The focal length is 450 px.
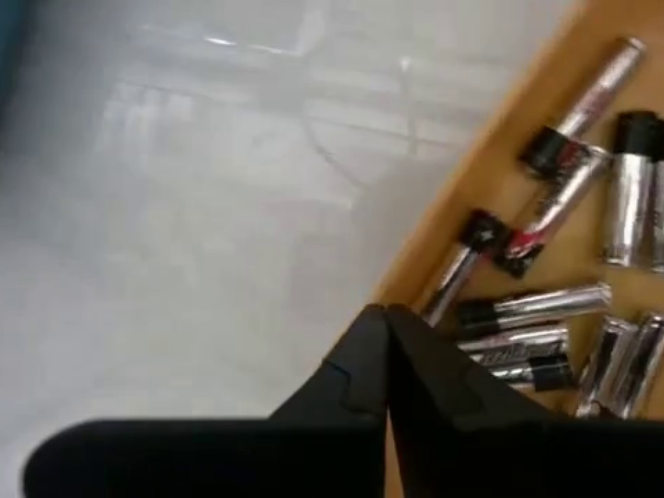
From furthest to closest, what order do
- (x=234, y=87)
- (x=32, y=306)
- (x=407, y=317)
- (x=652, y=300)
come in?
(x=32, y=306) > (x=234, y=87) > (x=652, y=300) > (x=407, y=317)

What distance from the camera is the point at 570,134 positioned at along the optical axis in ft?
0.411

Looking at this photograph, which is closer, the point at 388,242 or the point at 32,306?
the point at 388,242

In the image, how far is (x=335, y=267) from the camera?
15.2 centimetres

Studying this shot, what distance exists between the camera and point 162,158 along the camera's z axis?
0.163 meters

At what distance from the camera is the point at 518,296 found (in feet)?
0.436

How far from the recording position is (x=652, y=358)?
12.5 cm

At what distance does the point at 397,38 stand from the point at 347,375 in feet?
0.375

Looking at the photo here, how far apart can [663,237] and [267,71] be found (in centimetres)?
13.1

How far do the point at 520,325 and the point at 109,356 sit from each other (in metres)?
0.151

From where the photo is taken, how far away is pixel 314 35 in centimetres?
14.6

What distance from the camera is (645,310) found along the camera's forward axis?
0.128 meters

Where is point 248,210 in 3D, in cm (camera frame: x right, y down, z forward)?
(-2.9, -1.3, 15.7)

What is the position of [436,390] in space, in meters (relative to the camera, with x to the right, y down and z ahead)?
(0.015, 0.020, 0.064)

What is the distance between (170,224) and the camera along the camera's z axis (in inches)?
6.48

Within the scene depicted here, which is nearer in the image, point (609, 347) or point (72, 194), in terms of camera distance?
point (609, 347)

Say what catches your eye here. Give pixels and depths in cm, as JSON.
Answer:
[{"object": "silver batteries", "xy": [627, 208], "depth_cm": 12.3}]

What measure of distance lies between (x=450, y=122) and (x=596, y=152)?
0.142 ft
